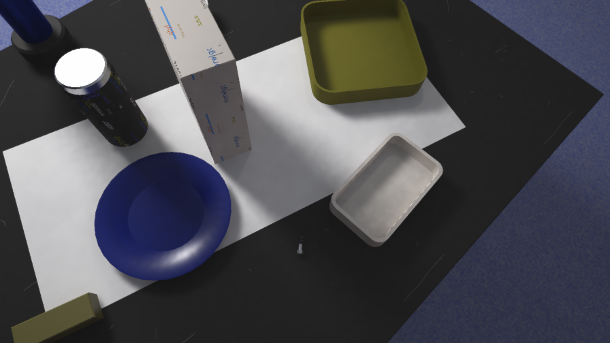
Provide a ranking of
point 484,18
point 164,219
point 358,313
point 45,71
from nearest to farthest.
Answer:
point 358,313
point 164,219
point 45,71
point 484,18

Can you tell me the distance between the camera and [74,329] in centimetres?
47.1

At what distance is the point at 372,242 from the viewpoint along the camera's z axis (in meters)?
0.53

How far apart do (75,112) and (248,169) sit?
0.29 meters

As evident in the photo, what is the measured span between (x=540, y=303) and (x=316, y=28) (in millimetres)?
1016

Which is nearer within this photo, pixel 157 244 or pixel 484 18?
pixel 157 244

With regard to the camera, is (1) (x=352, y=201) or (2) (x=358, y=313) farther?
(1) (x=352, y=201)

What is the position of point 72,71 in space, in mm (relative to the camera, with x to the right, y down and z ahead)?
(-276, -118, 459)

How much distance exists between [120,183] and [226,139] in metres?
0.17

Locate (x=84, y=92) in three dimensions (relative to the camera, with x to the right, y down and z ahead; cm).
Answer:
(-26.2, -9.4, 45.9)

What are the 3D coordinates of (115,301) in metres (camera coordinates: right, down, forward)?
(-0.246, 0.169, 0.501)

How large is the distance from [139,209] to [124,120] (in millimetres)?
126

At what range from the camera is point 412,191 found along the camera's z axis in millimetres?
576

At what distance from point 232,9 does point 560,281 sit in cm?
117.7

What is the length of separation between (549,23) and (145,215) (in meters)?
1.72

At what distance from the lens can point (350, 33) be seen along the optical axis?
69.3 cm

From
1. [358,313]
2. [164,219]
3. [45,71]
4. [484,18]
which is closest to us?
[358,313]

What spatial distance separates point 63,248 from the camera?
524mm

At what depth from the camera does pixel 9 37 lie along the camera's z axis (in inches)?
55.83

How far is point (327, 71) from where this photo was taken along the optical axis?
2.158 ft

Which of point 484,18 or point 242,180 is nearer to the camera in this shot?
point 242,180

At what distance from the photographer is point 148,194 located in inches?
21.88

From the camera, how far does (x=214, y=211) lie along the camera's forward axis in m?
0.54
